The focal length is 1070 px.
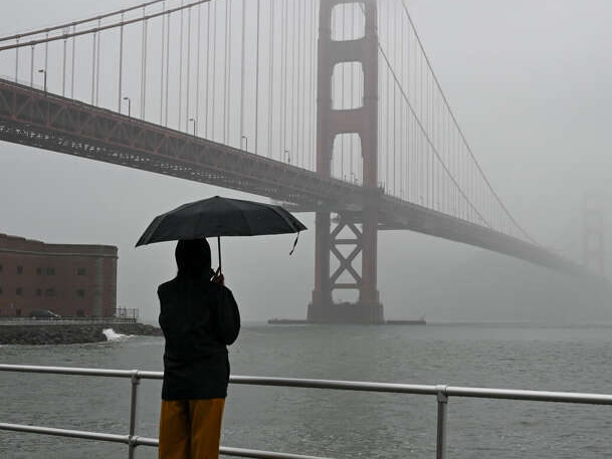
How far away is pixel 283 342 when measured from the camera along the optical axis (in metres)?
52.5

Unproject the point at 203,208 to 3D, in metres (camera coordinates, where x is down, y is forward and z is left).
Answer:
(-0.09, 4.41, 0.41)

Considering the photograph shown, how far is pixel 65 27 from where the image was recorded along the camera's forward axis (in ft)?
202

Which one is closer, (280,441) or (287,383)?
(287,383)

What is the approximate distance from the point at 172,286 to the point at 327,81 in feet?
228

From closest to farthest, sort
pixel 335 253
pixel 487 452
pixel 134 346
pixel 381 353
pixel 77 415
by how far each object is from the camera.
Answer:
pixel 487 452
pixel 77 415
pixel 381 353
pixel 134 346
pixel 335 253

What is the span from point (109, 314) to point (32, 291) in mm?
5357

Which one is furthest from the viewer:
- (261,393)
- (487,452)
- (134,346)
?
(134,346)

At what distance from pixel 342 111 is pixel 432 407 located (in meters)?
50.8

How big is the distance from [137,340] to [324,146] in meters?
19.2

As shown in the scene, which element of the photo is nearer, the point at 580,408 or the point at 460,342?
the point at 580,408

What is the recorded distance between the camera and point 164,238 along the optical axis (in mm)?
4381

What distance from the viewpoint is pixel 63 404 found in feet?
72.5

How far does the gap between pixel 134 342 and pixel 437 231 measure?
2174 centimetres

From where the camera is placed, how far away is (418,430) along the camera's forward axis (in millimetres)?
17506

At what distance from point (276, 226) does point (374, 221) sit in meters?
63.2

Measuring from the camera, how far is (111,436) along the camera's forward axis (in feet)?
16.9

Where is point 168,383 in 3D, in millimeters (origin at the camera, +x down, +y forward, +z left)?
(628, 4433, 558)

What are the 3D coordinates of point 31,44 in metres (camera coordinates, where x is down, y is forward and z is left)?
(-10.12, 60.06, 14.93)

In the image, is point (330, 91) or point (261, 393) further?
point (330, 91)

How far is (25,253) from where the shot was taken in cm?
6323

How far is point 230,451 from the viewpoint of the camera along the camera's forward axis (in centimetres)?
485

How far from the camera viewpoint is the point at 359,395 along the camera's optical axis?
2428cm
